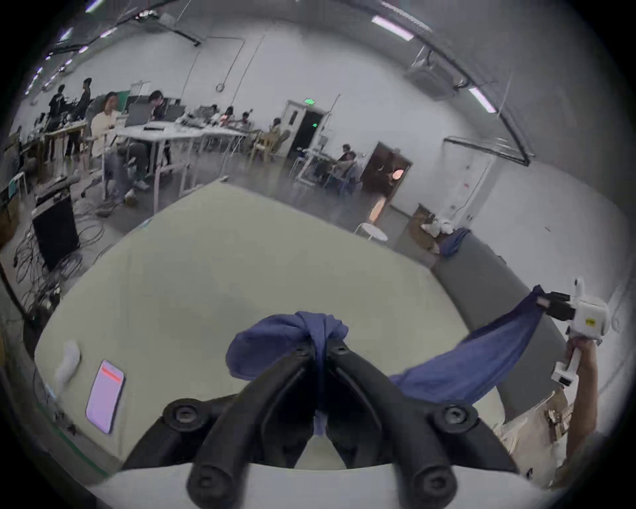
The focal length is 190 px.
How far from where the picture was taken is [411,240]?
458.3cm

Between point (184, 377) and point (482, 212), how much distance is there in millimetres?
9119

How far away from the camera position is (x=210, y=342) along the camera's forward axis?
40.1 cm

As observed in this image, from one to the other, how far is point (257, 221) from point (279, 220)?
155 mm

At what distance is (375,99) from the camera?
195.30 inches

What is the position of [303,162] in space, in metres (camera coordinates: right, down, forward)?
(-0.382, -2.321, 4.384)

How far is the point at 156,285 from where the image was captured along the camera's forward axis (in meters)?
0.429

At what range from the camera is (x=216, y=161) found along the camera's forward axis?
10.327 feet

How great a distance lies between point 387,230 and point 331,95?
5.035 m

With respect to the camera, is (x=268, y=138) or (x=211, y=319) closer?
(x=211, y=319)

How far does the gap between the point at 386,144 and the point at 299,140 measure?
10.371 feet

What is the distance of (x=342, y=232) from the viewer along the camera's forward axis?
4.443 ft

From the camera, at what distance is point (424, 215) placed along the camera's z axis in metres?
4.928

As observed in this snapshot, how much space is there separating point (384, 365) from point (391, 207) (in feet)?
25.012

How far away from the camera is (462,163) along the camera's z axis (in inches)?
233.18

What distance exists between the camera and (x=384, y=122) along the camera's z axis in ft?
17.758

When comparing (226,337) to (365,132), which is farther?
(365,132)

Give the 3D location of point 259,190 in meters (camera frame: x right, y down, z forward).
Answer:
(-0.930, -1.022, 2.780)

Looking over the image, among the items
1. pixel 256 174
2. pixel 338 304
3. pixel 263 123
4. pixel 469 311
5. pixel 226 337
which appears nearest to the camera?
pixel 226 337

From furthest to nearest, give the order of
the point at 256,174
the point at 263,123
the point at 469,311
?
1. the point at 263,123
2. the point at 256,174
3. the point at 469,311

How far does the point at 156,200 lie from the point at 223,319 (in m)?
1.280

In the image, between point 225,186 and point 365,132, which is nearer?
point 225,186

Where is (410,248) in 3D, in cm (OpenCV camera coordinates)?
(208.1, -15.9, 395.8)
